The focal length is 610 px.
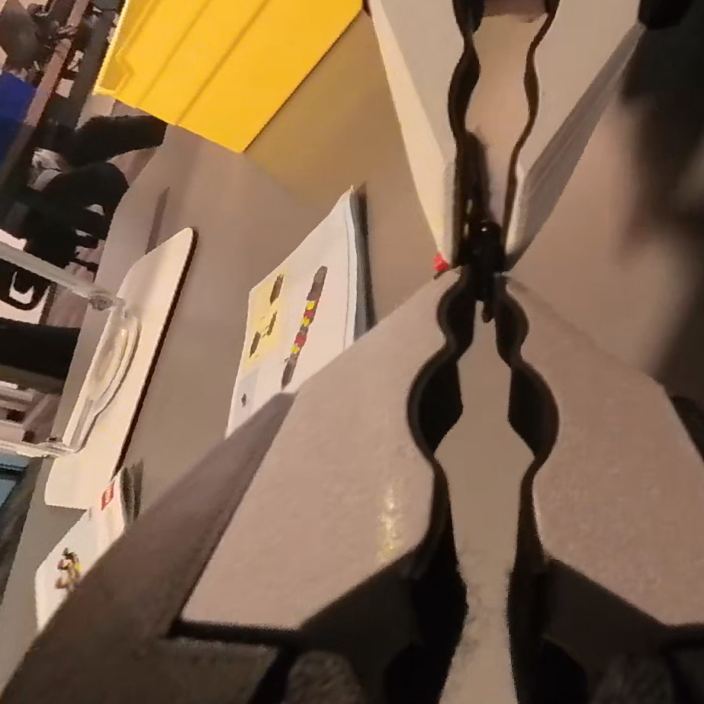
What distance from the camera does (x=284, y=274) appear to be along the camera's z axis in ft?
1.20

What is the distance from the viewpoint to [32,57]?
251.0 cm

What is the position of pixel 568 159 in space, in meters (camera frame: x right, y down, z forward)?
(0.053, -0.047, 0.140)

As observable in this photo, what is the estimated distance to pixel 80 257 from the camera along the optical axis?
11.534ft

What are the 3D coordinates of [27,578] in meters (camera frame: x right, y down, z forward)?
(-0.240, 0.177, 0.556)

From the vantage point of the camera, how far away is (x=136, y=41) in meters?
0.43

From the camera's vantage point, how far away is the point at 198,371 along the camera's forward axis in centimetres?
42.1

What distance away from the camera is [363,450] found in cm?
8.7

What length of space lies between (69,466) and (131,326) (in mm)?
125

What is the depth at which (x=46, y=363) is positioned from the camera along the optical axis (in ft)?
9.45

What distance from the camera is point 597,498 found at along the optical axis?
7.4 cm

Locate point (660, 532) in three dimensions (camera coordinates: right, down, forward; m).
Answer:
(0.037, 0.022, 0.068)

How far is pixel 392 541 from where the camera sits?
0.07m
